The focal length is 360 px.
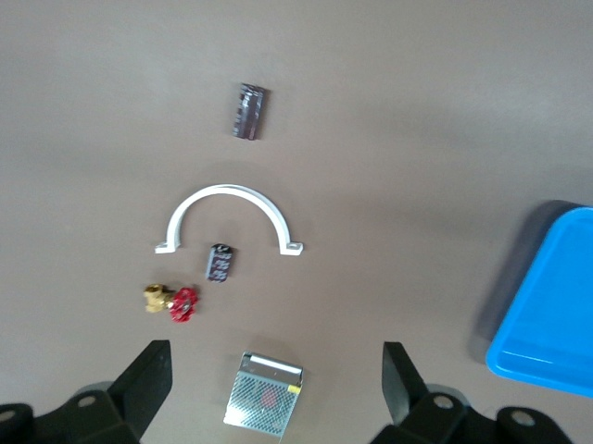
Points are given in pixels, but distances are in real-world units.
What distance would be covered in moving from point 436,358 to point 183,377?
408 millimetres

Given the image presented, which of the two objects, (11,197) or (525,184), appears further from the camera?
(11,197)

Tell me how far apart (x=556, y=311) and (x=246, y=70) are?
0.531m

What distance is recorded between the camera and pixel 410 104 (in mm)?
427

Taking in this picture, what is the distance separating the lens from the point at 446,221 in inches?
18.56

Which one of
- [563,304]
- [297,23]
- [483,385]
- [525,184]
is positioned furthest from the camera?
[483,385]

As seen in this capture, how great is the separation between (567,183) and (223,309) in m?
0.493

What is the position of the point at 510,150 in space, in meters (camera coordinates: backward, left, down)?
(-0.436, -0.258, -0.093)

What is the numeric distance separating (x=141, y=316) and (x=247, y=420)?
0.236 metres

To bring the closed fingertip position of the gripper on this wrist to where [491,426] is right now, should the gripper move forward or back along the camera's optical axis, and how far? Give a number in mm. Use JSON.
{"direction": "back", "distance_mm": 64}

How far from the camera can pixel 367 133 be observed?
1.448 ft

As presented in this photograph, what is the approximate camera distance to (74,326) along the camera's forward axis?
1.880ft

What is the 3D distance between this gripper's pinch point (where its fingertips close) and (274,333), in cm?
40.0

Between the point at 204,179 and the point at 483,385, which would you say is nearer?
the point at 204,179

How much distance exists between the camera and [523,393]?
1.829 ft

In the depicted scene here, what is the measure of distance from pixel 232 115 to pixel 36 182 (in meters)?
0.295

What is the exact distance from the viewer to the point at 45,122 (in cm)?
46.3

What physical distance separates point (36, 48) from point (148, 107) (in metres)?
0.147

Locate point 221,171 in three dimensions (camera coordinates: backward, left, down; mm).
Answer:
(-470, 101, -71)

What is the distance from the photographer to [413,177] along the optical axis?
1.492ft

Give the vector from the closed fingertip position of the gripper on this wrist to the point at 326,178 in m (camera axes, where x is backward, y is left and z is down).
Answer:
(-0.299, -0.045, -0.124)

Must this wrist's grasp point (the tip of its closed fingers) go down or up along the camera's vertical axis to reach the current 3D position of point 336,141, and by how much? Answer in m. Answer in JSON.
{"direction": "up", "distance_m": 0.168}

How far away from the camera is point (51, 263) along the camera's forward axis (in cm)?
53.5

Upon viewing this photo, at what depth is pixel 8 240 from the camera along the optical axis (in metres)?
0.527

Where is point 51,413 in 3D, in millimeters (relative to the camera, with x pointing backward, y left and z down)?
(-108, 75, 57)

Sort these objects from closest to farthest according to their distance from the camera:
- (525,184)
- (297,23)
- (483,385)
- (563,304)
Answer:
(297,23) → (525,184) → (563,304) → (483,385)

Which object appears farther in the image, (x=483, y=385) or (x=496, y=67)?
(x=483, y=385)
